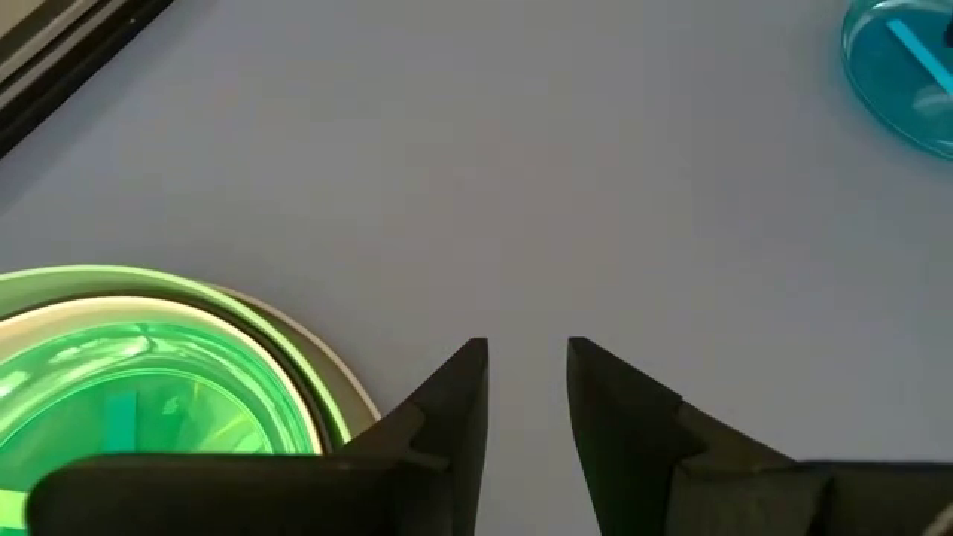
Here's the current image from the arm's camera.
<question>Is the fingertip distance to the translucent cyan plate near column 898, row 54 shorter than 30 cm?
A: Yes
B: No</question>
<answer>B: No</answer>
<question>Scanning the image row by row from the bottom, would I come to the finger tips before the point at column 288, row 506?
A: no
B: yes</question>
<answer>A: no</answer>
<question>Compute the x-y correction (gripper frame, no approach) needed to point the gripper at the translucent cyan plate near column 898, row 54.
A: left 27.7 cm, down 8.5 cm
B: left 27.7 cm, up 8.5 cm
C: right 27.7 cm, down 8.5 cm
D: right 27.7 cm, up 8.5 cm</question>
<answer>D: right 27.7 cm, up 8.5 cm</answer>
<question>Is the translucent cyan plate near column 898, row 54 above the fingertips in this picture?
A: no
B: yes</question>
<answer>B: yes</answer>
